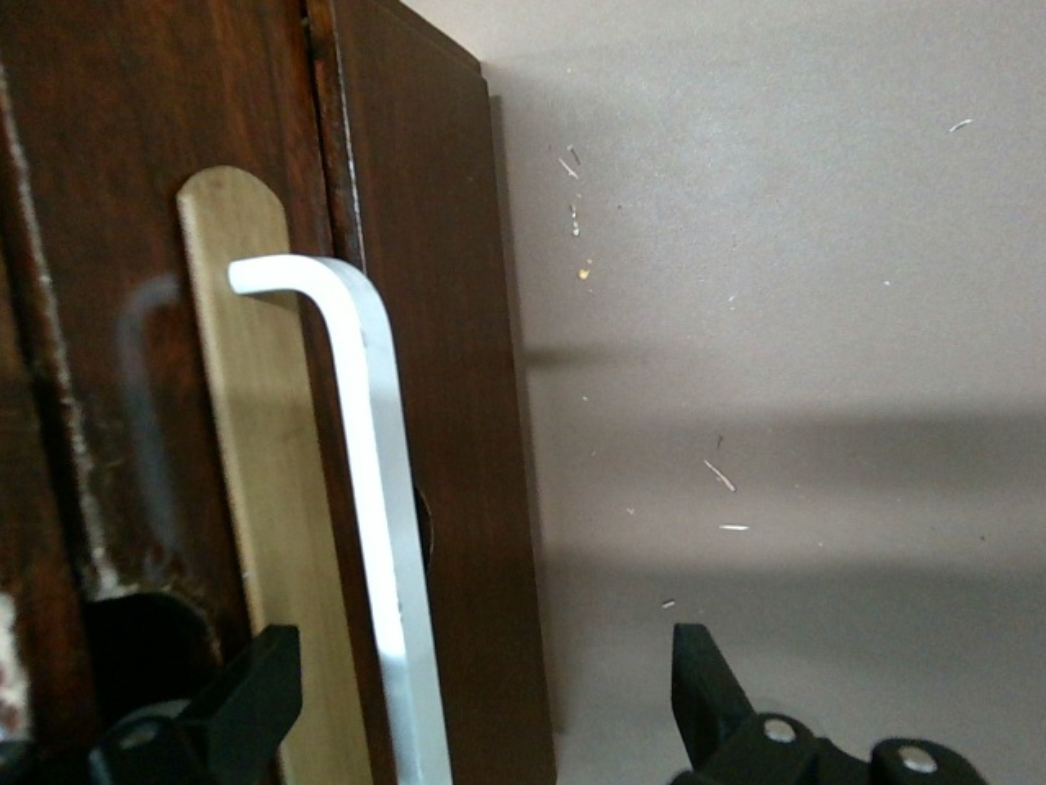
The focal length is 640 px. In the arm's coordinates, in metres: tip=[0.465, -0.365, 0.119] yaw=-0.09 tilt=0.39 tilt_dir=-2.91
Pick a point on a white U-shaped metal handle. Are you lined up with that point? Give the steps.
White U-shaped metal handle: pixel (384, 540)
Going straight down, the gripper lands at: (610, 482)
Error right in the image ≈ -0.011 m
Error up in the image ≈ 0.037 m (as if seen from straight overhead; perspective puts the point's pixel below the landing spot)
Image right, in the arm's axes = (cos(yaw), sin(yaw)) = (cos(-0.09), sin(-0.09)) = (0.996, -0.090)
Image up, in the arm's axes = (-sin(yaw), cos(yaw)) = (0.090, 0.996)
Move = error right * image right + error up * image up = -0.011 * (0.996, -0.090) + 0.037 * (0.090, 0.996) = (-0.008, 0.038) m
New position = tip + move = (0.465, -0.365) + (-0.008, 0.038) = (0.457, -0.327) m
Length of the move = sqrt((-0.008)^2 + 0.038^2) = 0.039 m
Lined up (within 0.02 m)? 0.039 >= 0.02, so no
